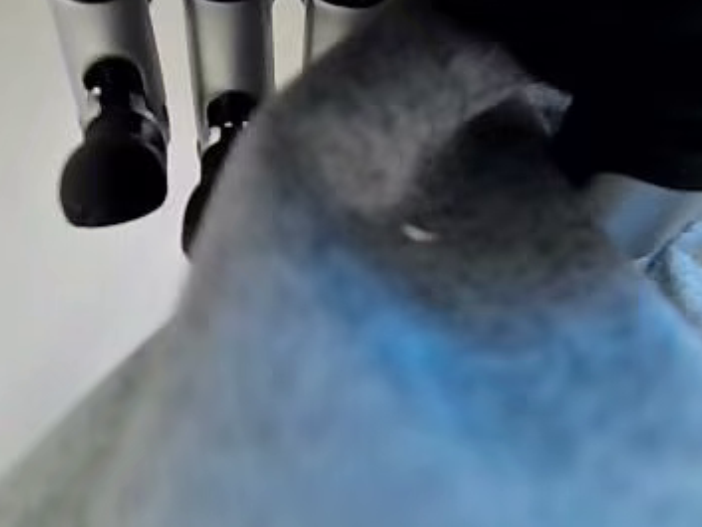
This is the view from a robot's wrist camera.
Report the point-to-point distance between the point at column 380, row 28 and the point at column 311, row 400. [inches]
about 1.7 inches
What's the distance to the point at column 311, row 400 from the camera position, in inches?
about 2.5 inches
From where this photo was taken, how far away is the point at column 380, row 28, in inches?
about 2.9 inches
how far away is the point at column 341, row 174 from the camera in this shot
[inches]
about 2.8 inches
